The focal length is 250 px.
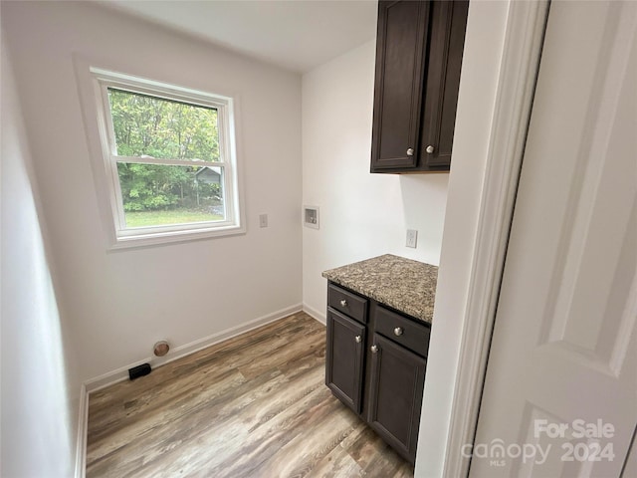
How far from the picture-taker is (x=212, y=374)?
1.97 metres

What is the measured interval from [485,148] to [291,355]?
81.2 inches

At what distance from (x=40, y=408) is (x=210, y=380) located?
1169mm

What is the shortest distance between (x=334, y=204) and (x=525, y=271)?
1.77 metres

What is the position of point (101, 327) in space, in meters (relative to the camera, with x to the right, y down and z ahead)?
(-1.51, 0.61, 1.76)

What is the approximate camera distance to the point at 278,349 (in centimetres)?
226

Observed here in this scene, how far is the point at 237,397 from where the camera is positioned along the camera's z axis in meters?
1.76

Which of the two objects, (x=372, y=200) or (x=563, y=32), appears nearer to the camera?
(x=563, y=32)

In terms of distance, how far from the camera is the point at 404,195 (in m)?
1.82

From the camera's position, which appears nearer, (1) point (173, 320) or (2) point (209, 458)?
(2) point (209, 458)

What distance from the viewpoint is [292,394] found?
1776 millimetres

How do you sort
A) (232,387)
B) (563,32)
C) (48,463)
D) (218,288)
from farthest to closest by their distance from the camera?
(218,288), (232,387), (48,463), (563,32)

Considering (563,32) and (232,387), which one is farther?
(232,387)

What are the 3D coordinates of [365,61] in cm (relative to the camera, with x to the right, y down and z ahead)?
(35, -133, 190)

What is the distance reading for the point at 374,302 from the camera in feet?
4.26

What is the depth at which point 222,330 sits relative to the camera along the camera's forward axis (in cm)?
236

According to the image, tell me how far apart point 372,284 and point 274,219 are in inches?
56.9

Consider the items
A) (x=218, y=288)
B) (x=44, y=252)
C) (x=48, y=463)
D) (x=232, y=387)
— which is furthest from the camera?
(x=218, y=288)

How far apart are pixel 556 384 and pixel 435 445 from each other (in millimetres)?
510

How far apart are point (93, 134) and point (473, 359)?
227cm

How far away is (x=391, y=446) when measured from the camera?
1.41 meters

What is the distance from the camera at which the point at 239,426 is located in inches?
61.1

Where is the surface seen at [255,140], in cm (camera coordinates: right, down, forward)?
(-57, -88, 228)
